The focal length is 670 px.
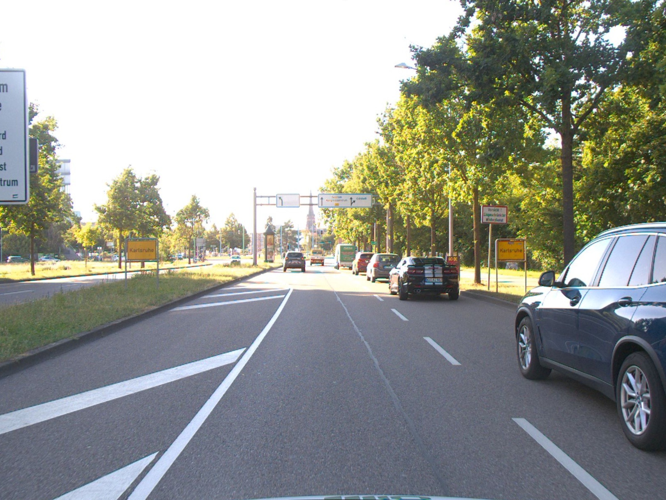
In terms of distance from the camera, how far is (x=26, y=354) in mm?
8987

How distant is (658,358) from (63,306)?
42.4 feet

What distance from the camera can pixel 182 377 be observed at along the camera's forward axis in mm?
8174

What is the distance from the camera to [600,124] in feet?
66.9

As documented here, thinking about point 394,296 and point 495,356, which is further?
point 394,296

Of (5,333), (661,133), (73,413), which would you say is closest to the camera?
(73,413)

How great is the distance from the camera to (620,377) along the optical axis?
5.76 meters

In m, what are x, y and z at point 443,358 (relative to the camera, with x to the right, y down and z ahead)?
(1.60, 1.49, 9.72)

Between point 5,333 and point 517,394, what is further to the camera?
point 5,333

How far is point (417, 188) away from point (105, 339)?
27.4 metres

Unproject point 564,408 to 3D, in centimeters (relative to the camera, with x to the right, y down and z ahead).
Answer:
(231, 151, 669)

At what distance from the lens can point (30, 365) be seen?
8666mm

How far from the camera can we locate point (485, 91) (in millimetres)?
18894

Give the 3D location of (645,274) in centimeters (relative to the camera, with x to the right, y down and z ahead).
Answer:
(265, 20, 567)

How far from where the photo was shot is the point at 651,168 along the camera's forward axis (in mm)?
27095

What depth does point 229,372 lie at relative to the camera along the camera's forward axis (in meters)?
8.55

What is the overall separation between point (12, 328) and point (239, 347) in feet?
12.9

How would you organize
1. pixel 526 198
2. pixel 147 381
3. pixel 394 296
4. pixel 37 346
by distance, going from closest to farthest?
pixel 147 381
pixel 37 346
pixel 394 296
pixel 526 198

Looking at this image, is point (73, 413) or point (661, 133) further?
point (661, 133)

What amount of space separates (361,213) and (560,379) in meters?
57.5

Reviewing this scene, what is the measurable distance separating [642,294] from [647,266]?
0.77 ft

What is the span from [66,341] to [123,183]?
5879 cm

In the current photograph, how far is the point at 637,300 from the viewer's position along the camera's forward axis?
5516 millimetres
